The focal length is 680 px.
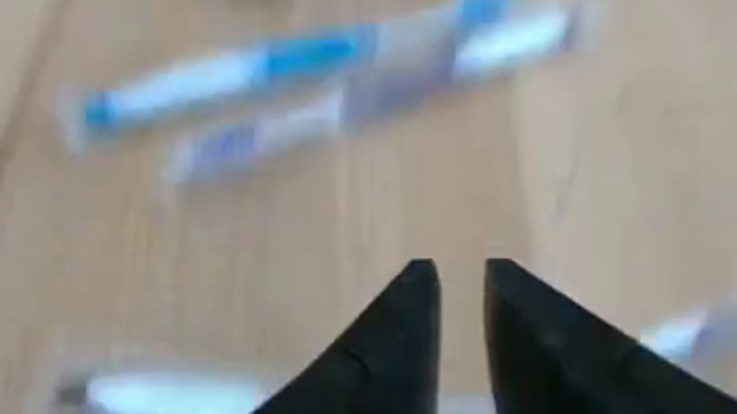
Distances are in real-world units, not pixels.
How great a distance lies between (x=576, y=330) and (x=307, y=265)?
157 millimetres

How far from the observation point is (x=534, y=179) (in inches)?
9.93

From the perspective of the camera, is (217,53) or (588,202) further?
(217,53)

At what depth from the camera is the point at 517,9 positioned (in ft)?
0.99

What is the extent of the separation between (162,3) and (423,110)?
4.83 inches

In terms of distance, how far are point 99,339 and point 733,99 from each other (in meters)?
0.26

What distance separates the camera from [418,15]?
29.5cm

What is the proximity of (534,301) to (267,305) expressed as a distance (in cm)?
14.4

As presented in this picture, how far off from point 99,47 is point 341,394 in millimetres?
248

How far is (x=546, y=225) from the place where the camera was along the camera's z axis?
24.2 cm

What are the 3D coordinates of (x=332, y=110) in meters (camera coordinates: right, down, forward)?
(-0.013, -0.038, 0.263)

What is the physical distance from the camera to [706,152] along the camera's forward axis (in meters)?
0.27

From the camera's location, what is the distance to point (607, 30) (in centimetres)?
29.8

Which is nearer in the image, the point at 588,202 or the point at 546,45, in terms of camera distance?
the point at 588,202

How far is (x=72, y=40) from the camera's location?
27.4cm

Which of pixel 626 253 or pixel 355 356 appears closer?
pixel 355 356

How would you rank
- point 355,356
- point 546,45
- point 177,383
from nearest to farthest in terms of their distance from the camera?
1. point 355,356
2. point 177,383
3. point 546,45

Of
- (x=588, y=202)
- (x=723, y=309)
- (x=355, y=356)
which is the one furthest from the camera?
(x=588, y=202)

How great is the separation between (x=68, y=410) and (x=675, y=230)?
20.9 centimetres

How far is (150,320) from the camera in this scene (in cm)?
21.4

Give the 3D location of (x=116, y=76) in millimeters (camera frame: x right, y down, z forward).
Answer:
(-98, -51, 265)

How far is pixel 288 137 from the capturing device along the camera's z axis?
255mm

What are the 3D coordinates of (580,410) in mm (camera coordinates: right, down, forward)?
(21, 20, 65)
